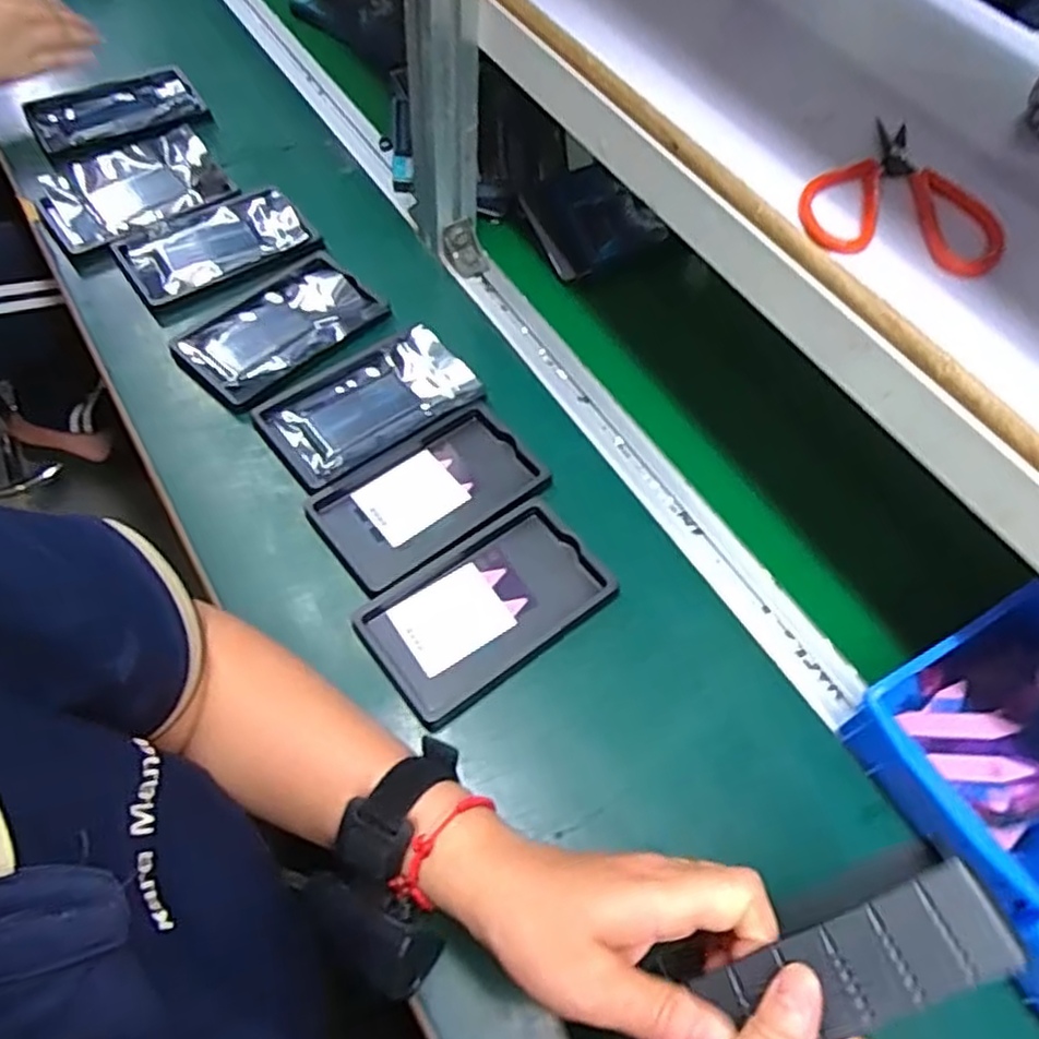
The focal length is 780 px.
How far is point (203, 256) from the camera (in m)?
0.681
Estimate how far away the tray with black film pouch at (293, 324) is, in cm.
64.5
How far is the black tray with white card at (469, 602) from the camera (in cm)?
52.8
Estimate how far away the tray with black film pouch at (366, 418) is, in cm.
60.8
